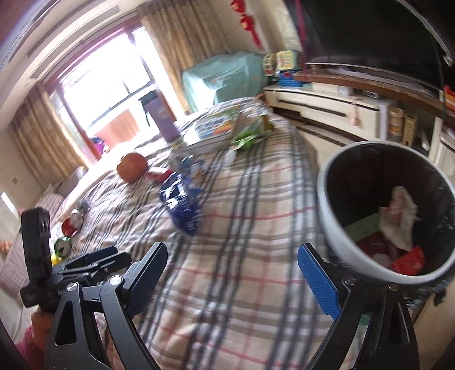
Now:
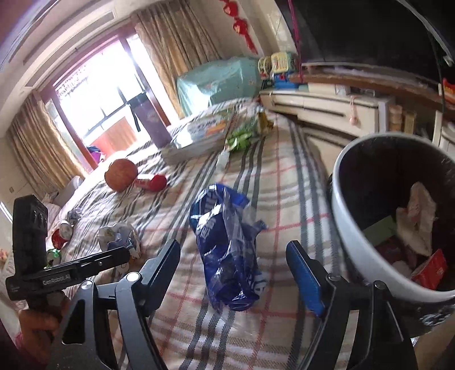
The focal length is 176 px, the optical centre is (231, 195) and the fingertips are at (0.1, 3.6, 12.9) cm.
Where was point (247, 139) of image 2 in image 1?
[252, 140]
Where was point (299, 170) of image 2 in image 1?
[295, 170]
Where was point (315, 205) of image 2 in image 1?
[305, 199]
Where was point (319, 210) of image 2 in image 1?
[308, 204]
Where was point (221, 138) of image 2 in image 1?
[228, 138]
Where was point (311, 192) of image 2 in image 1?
[303, 189]
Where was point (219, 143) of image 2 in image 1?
[226, 142]
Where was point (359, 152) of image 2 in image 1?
[347, 157]
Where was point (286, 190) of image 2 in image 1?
[282, 186]
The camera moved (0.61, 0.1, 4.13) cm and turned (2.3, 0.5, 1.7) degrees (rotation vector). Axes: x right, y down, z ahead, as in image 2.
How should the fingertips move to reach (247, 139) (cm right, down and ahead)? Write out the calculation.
Match in image 1: (252, 140)
Lens distortion: small
With the camera's turn undone = (252, 140) rotated by (-2.3, -0.5, -1.7) degrees = (249, 147)
Shift in y = 147 - 139 = 8 px, too small to triangulate
Depth ~ 27.9 cm
Right of the camera ~ 2.7 cm
Down from the camera ~ -9.2 cm
From the fingertips = (right, down, depth) - fingertips = (2.7, -9.2, 27.9) - (0.1, 3.6, 12.9) = (2.6, -12.8, 15.0) cm
Between the fingers? no
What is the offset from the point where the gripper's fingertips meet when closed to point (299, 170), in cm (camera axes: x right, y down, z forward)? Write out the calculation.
Match in image 1: (295, 170)
Lens distortion: small
With the camera's turn undone = (295, 170) rotated by (-2.3, -0.5, -1.7) degrees = (292, 175)
Shift in x = 292 - 299 = -7 px, too small to triangulate
Depth ~ 18.7 cm
Right of the camera ~ 7.8 cm
Down from the camera ~ -2.9 cm
From the fingertips = (right, down, depth) - fingertips = (7.8, -2.9, 18.7) - (0.1, 3.6, 12.9) = (7.7, -6.5, 5.8) cm
Between the fingers? no
